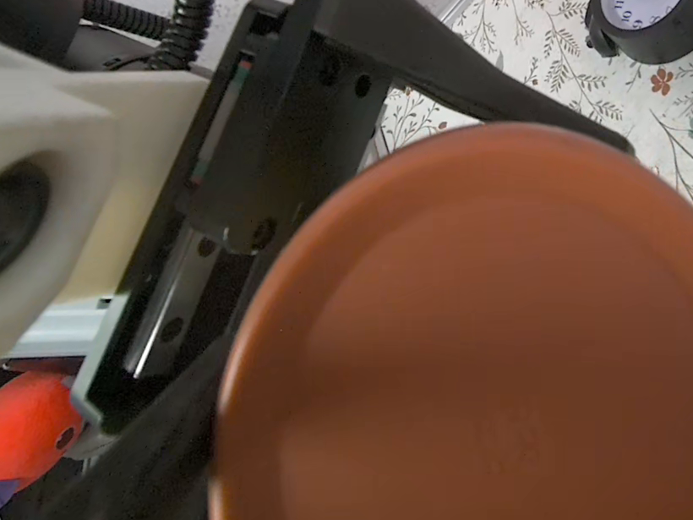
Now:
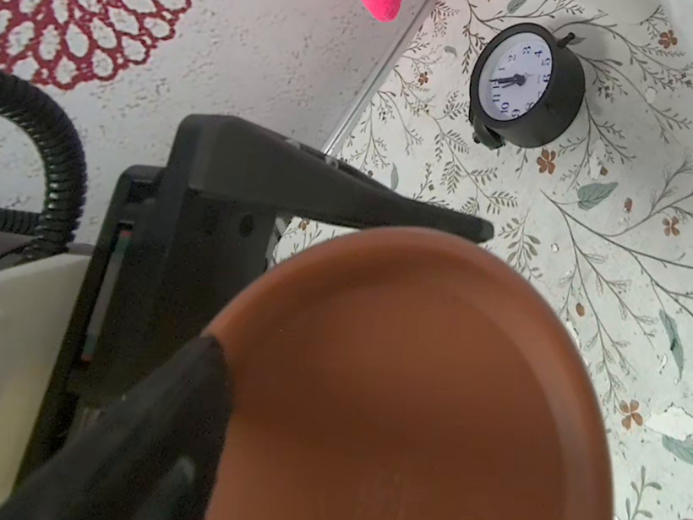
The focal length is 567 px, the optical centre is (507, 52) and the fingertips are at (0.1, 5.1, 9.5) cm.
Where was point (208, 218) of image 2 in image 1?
[328, 68]
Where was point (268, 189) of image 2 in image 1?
[392, 50]
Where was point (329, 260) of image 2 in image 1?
[472, 147]
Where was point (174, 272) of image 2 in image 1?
[289, 115]
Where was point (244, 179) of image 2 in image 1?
[369, 33]
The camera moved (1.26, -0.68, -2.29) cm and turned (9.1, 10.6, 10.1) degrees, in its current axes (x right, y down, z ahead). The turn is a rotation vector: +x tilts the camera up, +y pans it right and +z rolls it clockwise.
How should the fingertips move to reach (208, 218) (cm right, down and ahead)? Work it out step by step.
Same point in image 1: (328, 68)
Lens distortion: small, but non-square pixels can throw off triangulation
Depth ≈ 15.3 cm
Right of the camera ≈ -8.1 cm
Down from the camera ≈ 4.2 cm
From the fingertips = (right, down, depth) − fingertips = (-8.1, 4.2, 15.3) − (0.1, 5.1, 9.5) = (-8.2, -0.9, 5.8) cm
Is that point where the fingertips would close? no
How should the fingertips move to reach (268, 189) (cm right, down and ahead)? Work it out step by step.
Same point in image 1: (392, 50)
Lens distortion: small, but non-square pixels can throw off triangulation
Depth ≈ 15.3 cm
Right of the camera ≈ -6.5 cm
Down from the camera ≈ 3.5 cm
From the fingertips = (right, down, depth) − fingertips = (-6.5, 3.5, 15.3) − (0.1, 5.1, 9.5) = (-6.6, -1.6, 5.8) cm
Is that point where the fingertips would close? no
